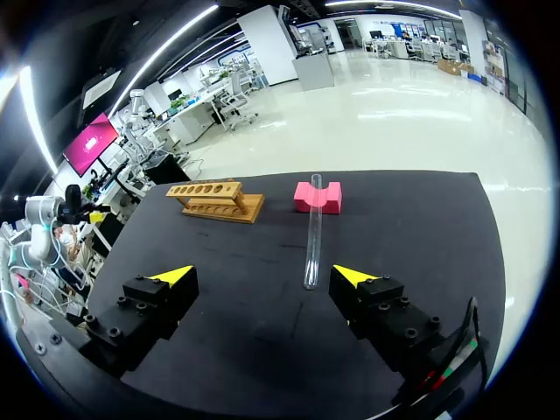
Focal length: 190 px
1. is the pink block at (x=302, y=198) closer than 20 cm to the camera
no
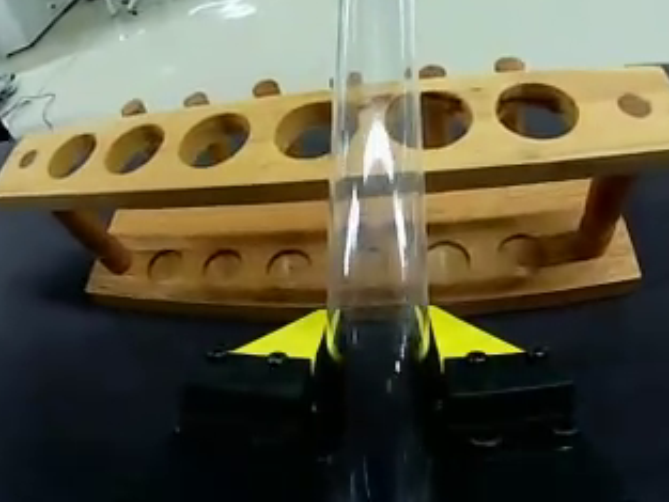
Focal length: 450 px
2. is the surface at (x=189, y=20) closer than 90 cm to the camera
no
